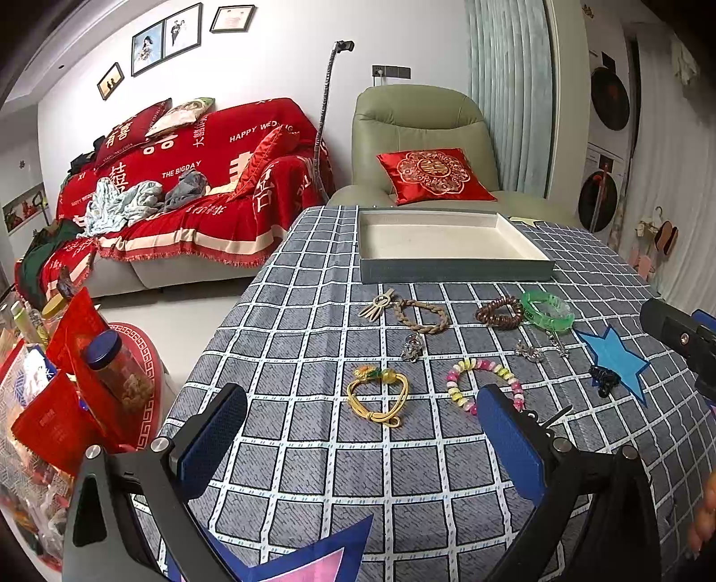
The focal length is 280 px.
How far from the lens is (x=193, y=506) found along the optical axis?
5.21 inches

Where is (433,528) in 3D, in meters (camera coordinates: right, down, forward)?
(0.046, 0.140, 0.128)

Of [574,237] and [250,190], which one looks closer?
[574,237]

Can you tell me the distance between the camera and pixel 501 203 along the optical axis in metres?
0.93

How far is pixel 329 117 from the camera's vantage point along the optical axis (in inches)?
58.41

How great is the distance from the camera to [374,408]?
8.18 inches

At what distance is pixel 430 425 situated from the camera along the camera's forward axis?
0.19 metres

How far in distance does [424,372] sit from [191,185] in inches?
62.28

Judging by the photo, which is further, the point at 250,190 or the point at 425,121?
the point at 425,121

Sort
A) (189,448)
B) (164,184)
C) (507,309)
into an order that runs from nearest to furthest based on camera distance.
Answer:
(189,448)
(507,309)
(164,184)

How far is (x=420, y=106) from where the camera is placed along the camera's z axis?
3.713ft

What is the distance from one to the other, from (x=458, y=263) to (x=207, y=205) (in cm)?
116.2

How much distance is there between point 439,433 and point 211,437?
164mm

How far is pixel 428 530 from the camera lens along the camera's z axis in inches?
5.02

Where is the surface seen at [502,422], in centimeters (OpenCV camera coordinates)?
(5.0, 4.1, 8.2)

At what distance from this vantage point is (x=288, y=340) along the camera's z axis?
0.28 meters

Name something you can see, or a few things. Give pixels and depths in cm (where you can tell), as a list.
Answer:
- black hair clip [604, 381]
- green bangle [548, 309]
- braided rope bracelet [423, 316]
- green armchair [421, 134]: 118.1 cm
- brown bead bracelet [499, 314]
- pastel bead bracelet [516, 388]

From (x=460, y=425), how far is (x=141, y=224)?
151.6cm
